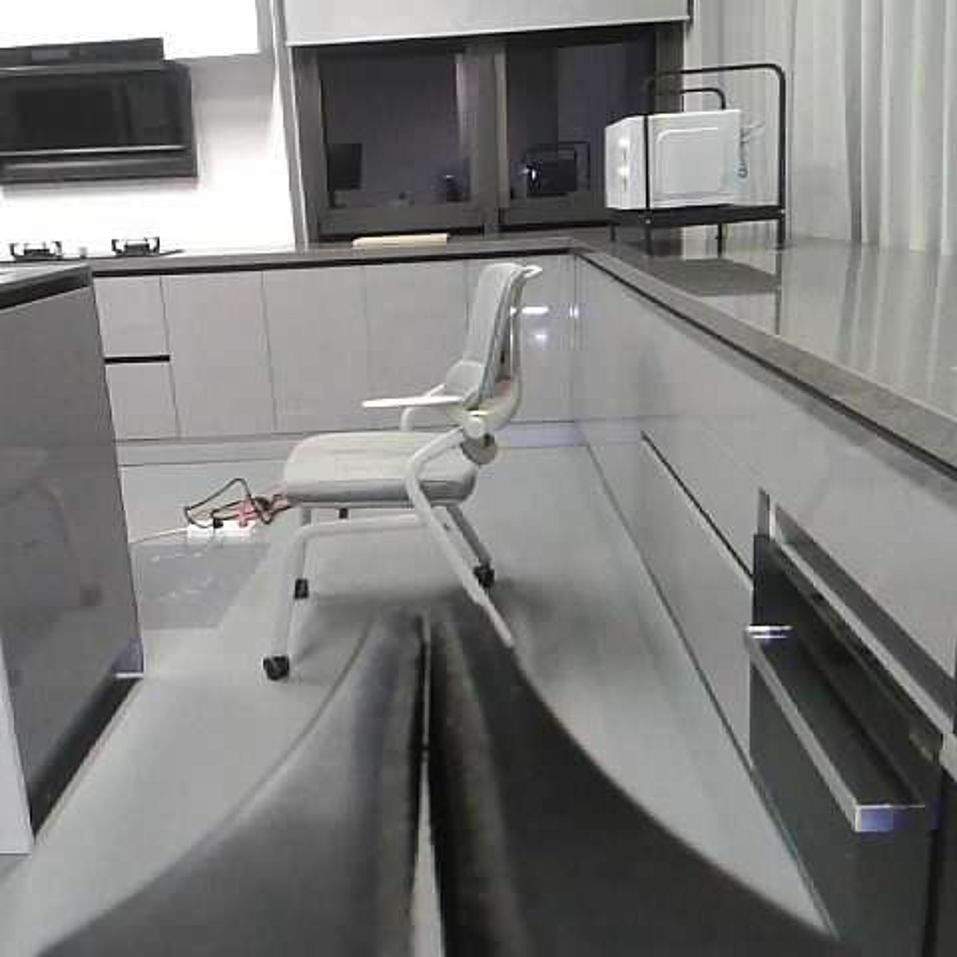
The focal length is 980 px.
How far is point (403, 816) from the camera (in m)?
0.075
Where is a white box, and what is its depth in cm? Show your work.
Position in the image: (692, 144)
Edges: (671, 114), (675, 205)
Size in the image = sqrt((675 - 671)^2 + (205 - 114)^2) = 91 px
Actual size: about 23.4 cm
Depth = focal length * actual size / size in the image = 980 * 23.4 / 91 = 252.0 cm
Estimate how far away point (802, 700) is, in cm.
124.5
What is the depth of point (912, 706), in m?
0.945
